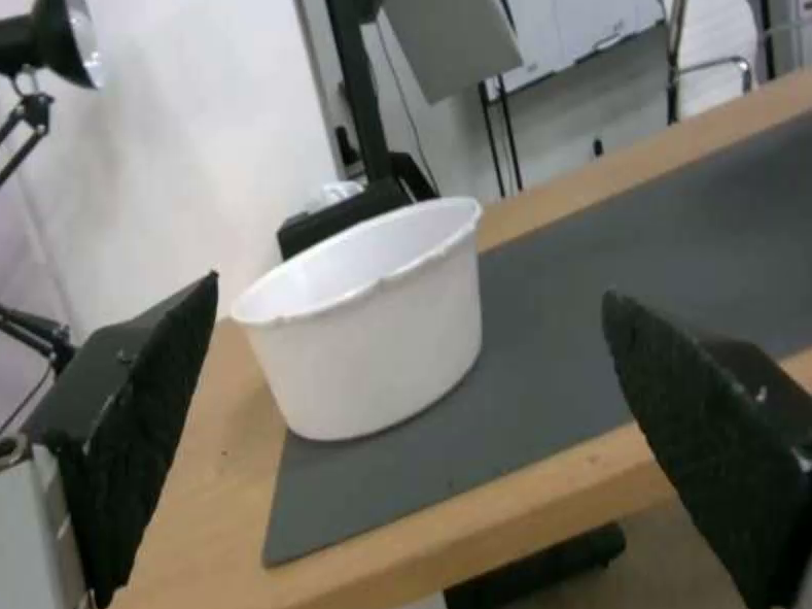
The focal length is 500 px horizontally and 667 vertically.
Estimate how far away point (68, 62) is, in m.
0.68
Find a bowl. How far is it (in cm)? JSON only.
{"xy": [369, 324], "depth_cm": 35.7}
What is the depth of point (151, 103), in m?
0.85
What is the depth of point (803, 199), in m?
0.45
